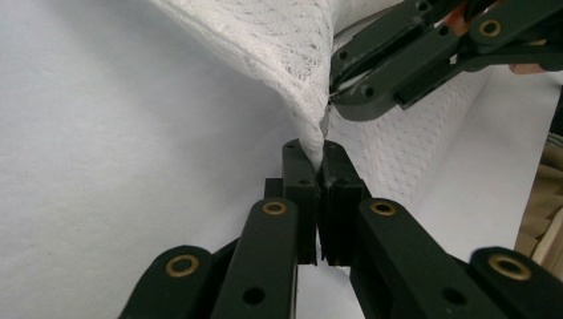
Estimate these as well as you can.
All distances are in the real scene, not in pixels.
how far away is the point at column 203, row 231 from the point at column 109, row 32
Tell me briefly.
Straight line: 8 centimeters.

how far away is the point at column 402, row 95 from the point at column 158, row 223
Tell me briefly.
Straight line: 9 centimeters.

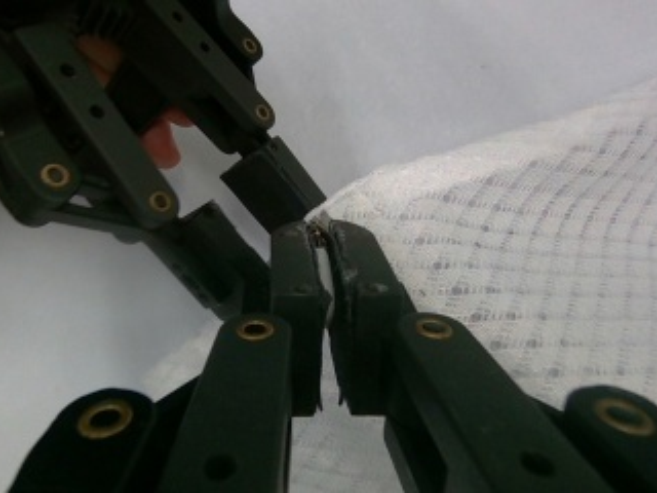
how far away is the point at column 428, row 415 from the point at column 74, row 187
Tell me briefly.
Straight line: 8 centimeters.

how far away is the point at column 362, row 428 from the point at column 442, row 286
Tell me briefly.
Straight line: 5 centimeters.

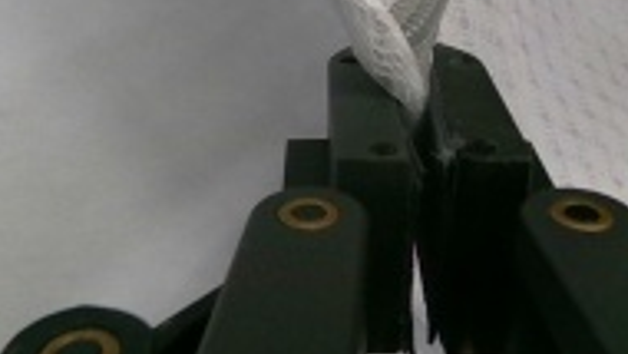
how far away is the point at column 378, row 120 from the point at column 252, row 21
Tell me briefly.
Straight line: 5 centimeters.

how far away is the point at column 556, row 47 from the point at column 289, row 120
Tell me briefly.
Straight line: 7 centimeters.

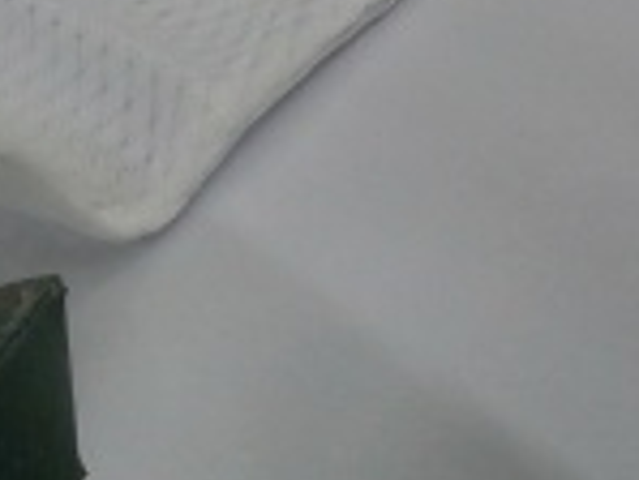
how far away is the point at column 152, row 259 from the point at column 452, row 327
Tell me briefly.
Straight line: 5 centimeters.

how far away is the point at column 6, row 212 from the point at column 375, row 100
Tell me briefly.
Straight line: 7 centimeters.

